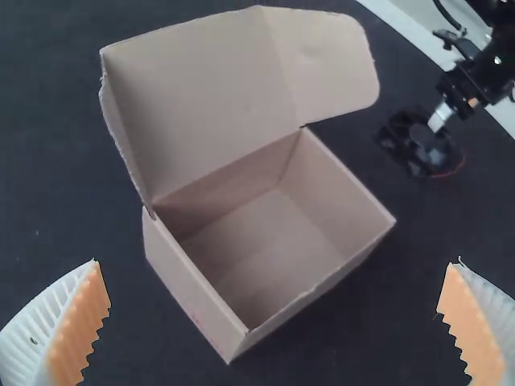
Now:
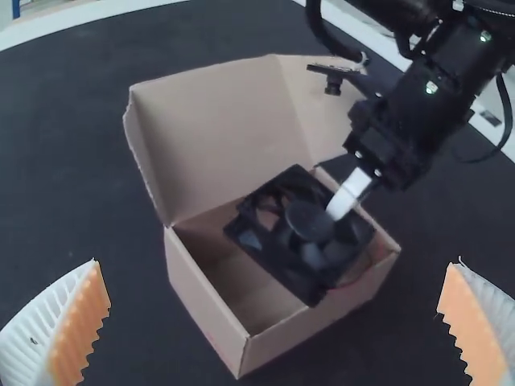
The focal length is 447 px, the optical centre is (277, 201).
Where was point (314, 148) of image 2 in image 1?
[301, 109]
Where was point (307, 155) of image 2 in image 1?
[294, 116]
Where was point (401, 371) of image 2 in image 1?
[393, 344]
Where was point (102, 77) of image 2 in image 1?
[61, 28]
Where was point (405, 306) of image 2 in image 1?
[393, 274]
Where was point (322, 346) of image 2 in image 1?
[312, 322]
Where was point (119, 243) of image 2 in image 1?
[88, 216]
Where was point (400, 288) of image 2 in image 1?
[387, 254]
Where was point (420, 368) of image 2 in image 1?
[411, 341]
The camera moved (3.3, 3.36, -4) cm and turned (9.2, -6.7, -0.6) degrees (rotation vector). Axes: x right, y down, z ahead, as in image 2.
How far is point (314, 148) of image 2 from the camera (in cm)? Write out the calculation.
Same point in image 1: (301, 109)
Lens distortion: small
Corrected for the turn = (301, 109) rotated by (-9.2, 6.7, 0.6) degrees = (354, 182)
Shift in x = 354 − 314 = 40 px
Pixels from centre = 354 − 277 = 77 px
Depth = (focal length × move right − pixels from centre × move ahead) / shift = (447 × 3.3 − 77 × (-4)) / 40 = (1475.1 − (-308)) / 40 = 1783.1 / 40 = 44.6 cm
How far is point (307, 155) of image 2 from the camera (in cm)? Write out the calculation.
Same point in image 1: (294, 116)
Lens distortion: small
Corrected for the turn = (294, 116) rotated by (-9.2, 6.7, 0.6) degrees = (347, 189)
Shift in x = 347 − 307 = 40 px
Pixels from centre = 347 − 277 = 70 px
Depth = (focal length × move right − pixels from centre × move ahead) / shift = (447 × 3.3 − 70 × (-4)) / 40 = (1475.1 − (-280)) / 40 = 1755.1 / 40 = 43.9 cm
